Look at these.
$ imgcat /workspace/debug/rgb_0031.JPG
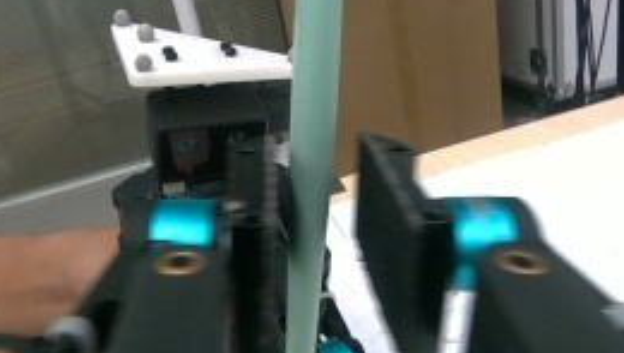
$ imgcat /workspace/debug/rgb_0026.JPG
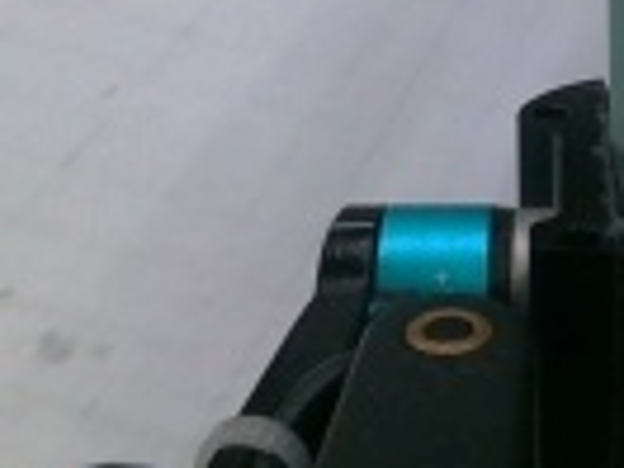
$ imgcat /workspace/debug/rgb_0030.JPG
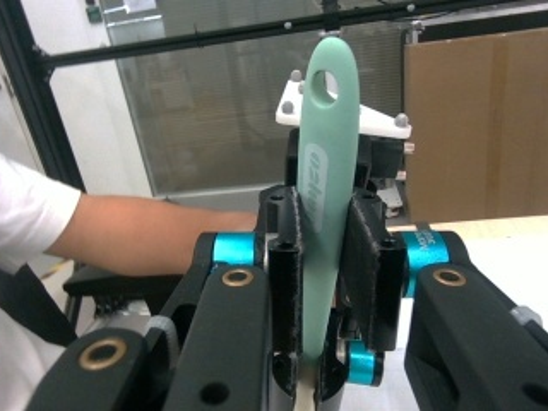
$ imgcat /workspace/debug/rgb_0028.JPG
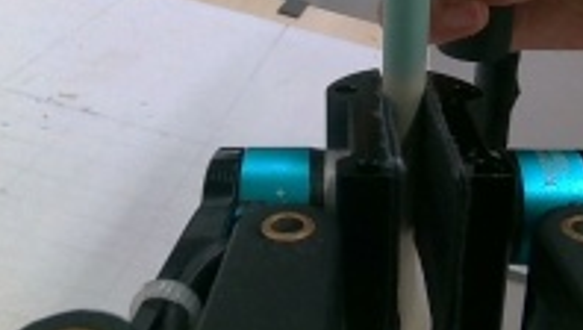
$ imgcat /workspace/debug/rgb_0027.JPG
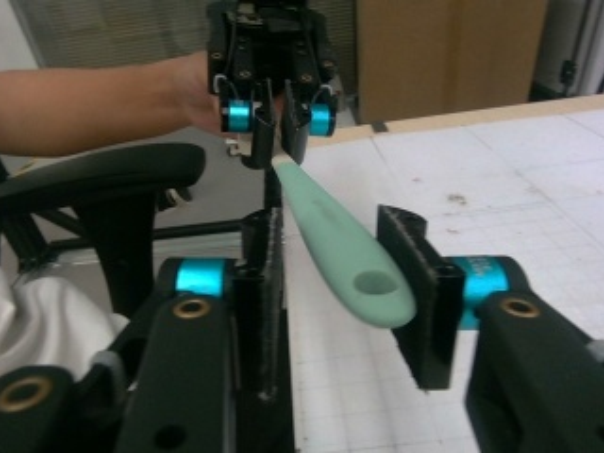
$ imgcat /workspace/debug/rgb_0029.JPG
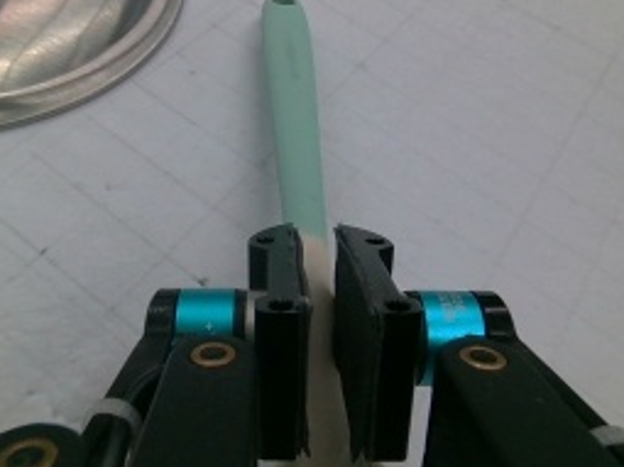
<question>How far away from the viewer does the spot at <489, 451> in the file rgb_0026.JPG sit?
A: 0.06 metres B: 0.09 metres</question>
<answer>A</answer>
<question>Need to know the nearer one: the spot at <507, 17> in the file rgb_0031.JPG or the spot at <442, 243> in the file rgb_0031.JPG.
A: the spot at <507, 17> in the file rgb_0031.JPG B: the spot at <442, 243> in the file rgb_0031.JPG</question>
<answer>B</answer>
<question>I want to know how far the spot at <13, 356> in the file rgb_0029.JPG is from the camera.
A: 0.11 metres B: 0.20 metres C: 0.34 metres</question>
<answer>A</answer>
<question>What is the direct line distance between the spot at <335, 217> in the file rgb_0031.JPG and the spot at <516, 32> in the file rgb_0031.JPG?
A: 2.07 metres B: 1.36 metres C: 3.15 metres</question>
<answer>A</answer>
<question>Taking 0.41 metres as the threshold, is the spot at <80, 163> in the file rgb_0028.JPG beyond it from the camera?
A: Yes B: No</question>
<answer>B</answer>
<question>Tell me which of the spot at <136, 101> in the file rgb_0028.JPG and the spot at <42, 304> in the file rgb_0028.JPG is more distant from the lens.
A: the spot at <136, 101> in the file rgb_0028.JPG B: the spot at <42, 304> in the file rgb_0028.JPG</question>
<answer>A</answer>
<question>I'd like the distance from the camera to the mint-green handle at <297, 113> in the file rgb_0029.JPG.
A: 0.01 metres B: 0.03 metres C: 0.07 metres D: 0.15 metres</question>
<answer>D</answer>
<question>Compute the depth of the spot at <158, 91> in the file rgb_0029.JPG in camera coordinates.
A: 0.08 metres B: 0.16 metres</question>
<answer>B</answer>
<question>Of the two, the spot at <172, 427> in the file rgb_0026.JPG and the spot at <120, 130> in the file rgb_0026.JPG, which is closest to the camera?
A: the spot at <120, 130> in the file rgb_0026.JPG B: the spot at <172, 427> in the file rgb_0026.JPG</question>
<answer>B</answer>
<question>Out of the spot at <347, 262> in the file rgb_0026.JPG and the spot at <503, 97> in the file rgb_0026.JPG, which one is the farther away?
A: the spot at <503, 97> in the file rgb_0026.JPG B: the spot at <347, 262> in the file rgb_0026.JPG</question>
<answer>A</answer>
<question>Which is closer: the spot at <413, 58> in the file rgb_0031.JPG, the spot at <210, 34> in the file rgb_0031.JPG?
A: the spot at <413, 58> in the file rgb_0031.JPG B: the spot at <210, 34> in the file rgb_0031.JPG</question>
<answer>A</answer>
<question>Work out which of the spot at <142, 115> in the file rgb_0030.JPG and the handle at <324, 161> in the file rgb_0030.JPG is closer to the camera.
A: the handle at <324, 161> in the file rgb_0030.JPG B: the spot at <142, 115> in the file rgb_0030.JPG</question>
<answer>A</answer>
